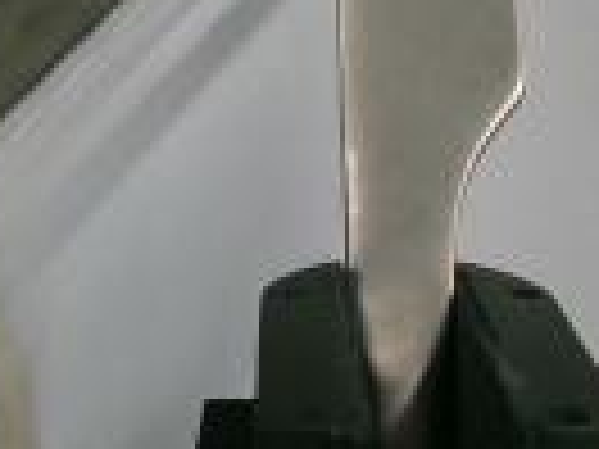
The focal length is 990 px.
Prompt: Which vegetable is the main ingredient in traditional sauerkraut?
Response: Cabbage

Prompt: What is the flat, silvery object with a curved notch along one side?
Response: It looks like a metal table knife.

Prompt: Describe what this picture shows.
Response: A close view of a black gripper holding a flat metal knife over a pale, plain surface.

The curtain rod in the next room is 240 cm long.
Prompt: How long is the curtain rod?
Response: 240 cm

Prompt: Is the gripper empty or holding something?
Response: Holding something

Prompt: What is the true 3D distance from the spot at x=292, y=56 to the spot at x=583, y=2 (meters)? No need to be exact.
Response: around 0.07 m

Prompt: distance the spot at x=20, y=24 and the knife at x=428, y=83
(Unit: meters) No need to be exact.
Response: around 0.13 m

